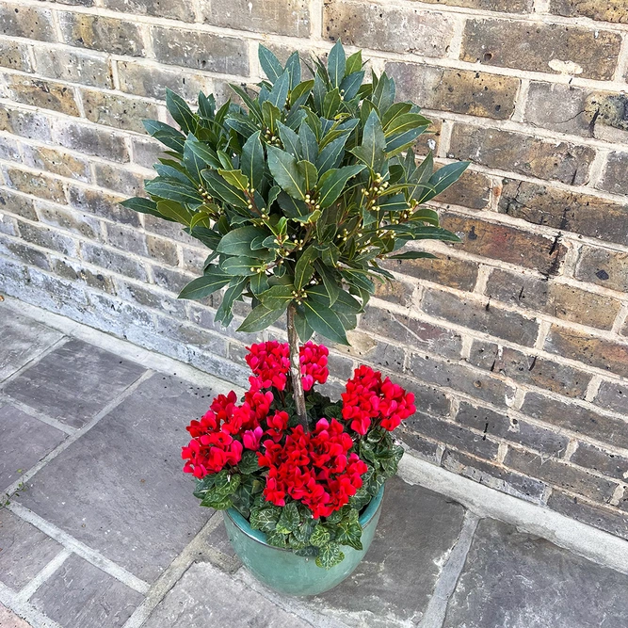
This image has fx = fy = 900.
**Question:** I want to know how far the green foliage at pixel 297,189 is from the camera.
**Answer:** 124 cm

**Question:** How far off is the pot rim at pixel 263,537 from whoever took this picture?
**Answer:** 156 cm

**Question:** Determine the physical width of the potted plant at pixel 307,268.
**Answer:** 43 cm

**Question:** Looking at the picture, what's the actual width of the paving stone at pixel 129,480?
**Answer:** 41 cm

**Question:** Now determine: the potted plant at pixel 307,268 or the paving stone at pixel 129,480, which is farther from the camera?
**Answer:** the paving stone

**Question:** How wide is the green foliage at pixel 297,189 from the gripper's point of view?
**Answer:** 50 cm

**Question:** Need the potted plant at pixel 307,268's length.
**Answer:** 83 cm

